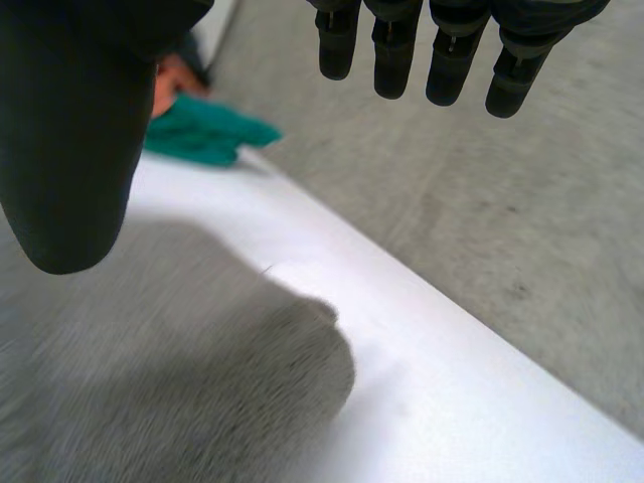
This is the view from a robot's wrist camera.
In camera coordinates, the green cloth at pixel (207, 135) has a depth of 57 cm.
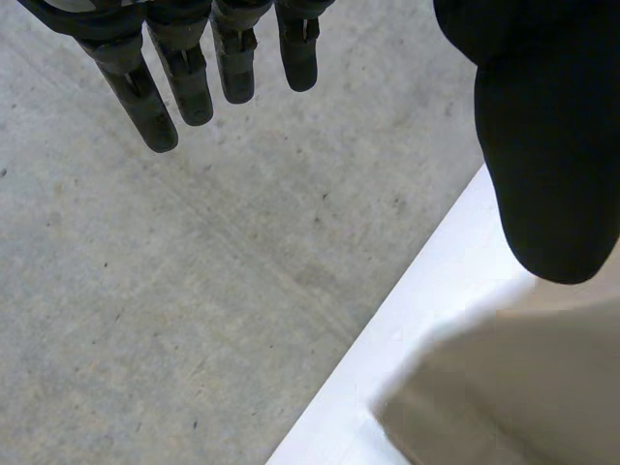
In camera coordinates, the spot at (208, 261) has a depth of 51 cm.
